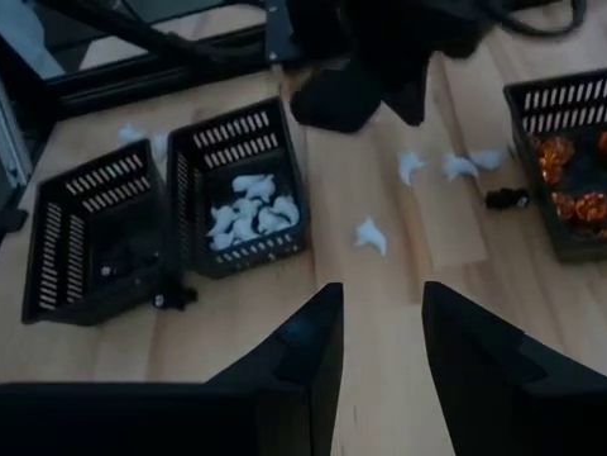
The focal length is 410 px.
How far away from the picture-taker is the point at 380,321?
30.0cm

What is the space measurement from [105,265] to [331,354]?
1.202 feet

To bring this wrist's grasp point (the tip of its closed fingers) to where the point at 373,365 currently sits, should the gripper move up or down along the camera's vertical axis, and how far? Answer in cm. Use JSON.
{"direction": "down", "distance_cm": 7.7}

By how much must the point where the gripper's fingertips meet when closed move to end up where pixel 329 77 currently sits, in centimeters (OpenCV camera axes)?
(-0.2, -12.3, 17.8)

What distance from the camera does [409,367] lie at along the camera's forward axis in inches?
10.84

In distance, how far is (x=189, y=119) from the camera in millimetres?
495

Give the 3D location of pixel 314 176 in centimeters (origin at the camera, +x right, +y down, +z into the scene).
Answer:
(1.1, -4.9, 39.5)

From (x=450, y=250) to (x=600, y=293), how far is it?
0.106 m

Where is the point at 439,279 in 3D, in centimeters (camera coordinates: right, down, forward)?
(10.4, 3.9, 30.4)

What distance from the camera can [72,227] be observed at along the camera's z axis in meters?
0.412

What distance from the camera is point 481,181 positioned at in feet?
1.123

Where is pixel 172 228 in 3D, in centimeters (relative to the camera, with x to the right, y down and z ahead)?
(-10.2, 0.0, 33.4)

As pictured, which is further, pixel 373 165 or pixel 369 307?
pixel 373 165

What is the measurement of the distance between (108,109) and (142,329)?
331mm

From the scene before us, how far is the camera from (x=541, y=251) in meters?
0.294

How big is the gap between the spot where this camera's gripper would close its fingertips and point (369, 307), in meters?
0.206

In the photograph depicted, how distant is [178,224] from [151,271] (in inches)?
1.89

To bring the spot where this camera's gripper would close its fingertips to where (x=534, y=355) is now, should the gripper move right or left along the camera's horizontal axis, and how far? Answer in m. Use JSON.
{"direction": "right", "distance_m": 0.017}

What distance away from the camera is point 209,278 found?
351 mm

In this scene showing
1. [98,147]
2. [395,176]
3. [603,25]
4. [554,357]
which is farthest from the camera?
[98,147]

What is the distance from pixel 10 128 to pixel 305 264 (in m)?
0.400

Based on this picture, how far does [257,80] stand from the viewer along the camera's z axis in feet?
1.655

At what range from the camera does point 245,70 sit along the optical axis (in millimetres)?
510

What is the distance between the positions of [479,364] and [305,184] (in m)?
0.333

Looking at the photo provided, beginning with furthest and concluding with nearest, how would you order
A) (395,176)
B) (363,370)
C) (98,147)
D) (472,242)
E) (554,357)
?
(98,147) > (395,176) > (472,242) > (363,370) > (554,357)

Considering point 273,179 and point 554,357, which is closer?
point 554,357

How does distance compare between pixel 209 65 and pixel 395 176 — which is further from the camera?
pixel 209 65
